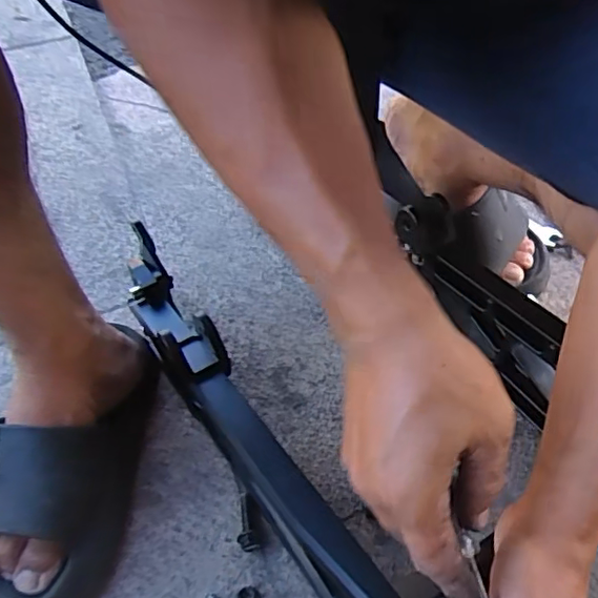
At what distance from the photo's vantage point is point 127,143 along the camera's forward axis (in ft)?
2.66

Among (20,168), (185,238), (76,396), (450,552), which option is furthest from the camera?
(185,238)

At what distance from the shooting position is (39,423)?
1.463 ft

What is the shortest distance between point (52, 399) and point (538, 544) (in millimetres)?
346

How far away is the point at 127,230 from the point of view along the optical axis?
2.266 feet

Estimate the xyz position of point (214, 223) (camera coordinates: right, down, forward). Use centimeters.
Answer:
(-9.0, -8.0, 69.6)

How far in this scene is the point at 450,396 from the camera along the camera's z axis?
0.806 feet

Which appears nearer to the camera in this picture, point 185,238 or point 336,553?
point 336,553

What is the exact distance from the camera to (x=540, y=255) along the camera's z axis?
0.60 m

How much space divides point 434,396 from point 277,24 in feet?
0.55

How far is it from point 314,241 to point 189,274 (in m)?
0.40

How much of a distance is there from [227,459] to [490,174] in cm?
32.0

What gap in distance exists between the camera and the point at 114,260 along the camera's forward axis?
66.6 centimetres

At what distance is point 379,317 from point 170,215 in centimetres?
49.7

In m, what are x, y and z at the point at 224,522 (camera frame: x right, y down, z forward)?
(-0.058, 0.178, 0.462)

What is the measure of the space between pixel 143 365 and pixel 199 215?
0.746 ft

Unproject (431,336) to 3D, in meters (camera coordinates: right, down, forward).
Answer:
(0.057, 0.017, 0.251)

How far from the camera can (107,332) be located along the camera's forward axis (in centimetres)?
50.5

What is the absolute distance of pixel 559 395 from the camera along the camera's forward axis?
304 mm

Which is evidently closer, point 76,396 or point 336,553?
point 336,553

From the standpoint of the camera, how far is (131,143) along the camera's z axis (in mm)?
808

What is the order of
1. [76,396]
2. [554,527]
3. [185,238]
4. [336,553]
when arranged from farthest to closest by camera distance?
[185,238]
[76,396]
[336,553]
[554,527]

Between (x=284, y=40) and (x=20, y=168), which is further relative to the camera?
(x=20, y=168)
